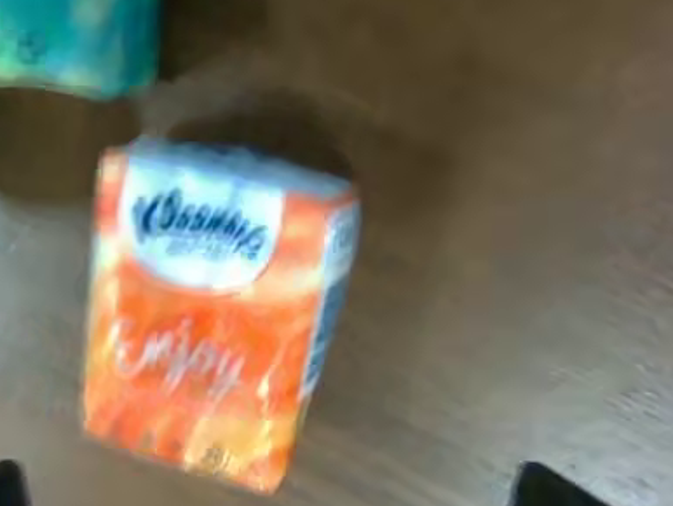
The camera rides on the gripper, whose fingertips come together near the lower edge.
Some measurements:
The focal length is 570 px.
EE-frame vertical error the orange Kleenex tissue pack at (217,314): Up: 1.5cm
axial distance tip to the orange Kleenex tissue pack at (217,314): 3.6cm
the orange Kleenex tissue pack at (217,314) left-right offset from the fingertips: Left: 1.0cm
